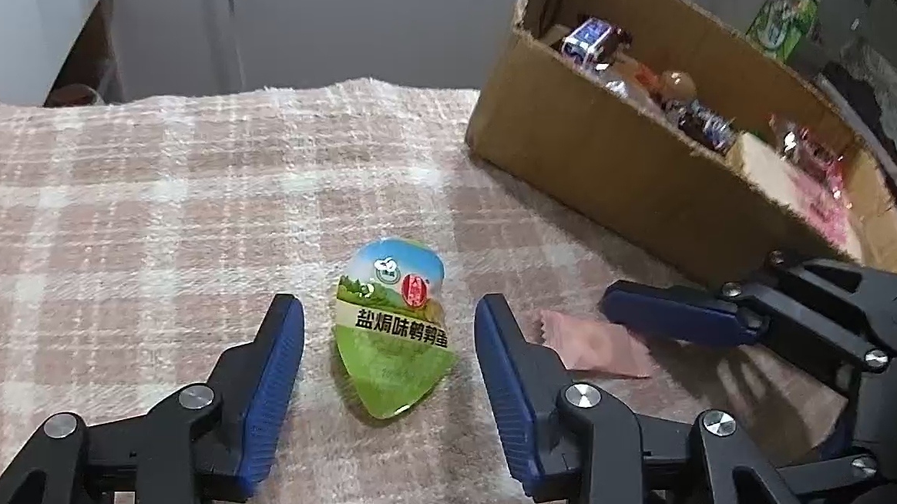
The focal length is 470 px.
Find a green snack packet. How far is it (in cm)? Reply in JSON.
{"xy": [388, 310], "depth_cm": 12.5}
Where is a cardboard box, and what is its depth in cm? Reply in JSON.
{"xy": [550, 126], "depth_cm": 16.4}
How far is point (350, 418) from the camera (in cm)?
12.3
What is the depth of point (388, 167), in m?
0.183
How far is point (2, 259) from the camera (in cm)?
12.2
